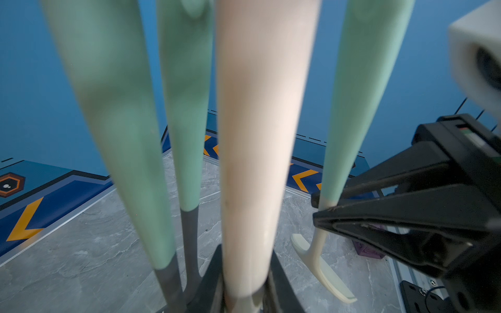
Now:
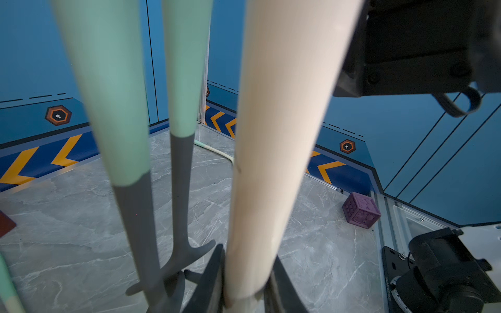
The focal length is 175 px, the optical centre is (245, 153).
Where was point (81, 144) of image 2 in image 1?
[43, 208]
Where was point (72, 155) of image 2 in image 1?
[34, 223]
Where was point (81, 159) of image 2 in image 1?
[46, 225]
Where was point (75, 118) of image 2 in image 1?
[31, 182]
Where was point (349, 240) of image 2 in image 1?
[363, 280]
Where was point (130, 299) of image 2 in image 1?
out of view
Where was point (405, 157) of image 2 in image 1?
hidden
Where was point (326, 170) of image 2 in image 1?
hidden
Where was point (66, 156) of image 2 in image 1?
[26, 227]
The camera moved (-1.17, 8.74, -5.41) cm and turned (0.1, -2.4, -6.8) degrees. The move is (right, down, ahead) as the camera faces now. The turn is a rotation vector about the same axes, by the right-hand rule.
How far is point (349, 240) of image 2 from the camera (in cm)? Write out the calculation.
Same point in image 1: (363, 280)
Lens distortion: small, but non-square pixels can throw off triangulation
Estimated depth ≈ 41.4 cm
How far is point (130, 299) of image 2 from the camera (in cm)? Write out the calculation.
Same point in image 1: out of view, so can't triangulate
Estimated depth ≈ 26.1 cm
